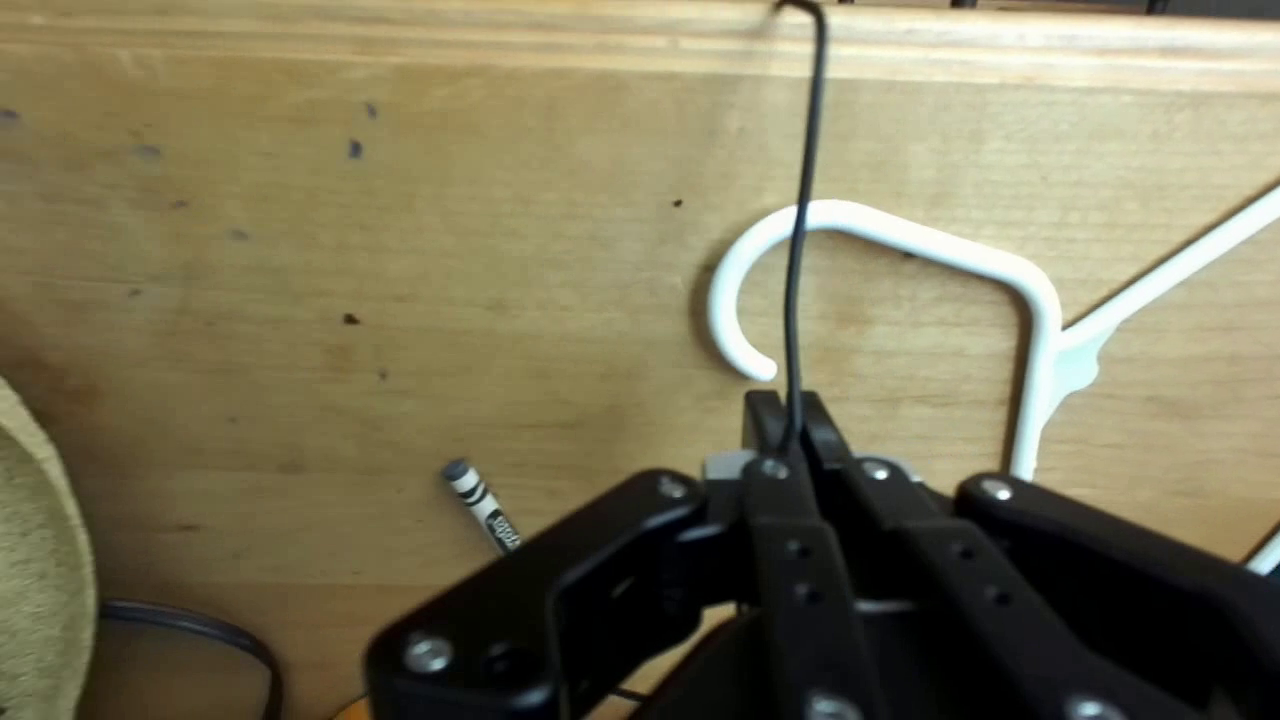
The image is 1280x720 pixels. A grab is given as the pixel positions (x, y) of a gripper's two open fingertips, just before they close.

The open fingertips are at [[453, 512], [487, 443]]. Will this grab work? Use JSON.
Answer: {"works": false, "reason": "slips"}

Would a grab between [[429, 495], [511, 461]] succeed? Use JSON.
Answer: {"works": true}

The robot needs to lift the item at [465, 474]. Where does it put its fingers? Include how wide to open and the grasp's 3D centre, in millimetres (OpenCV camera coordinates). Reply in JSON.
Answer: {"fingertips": [[441, 422], [518, 561]], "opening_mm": 63, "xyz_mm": [-55, 45, 248]}

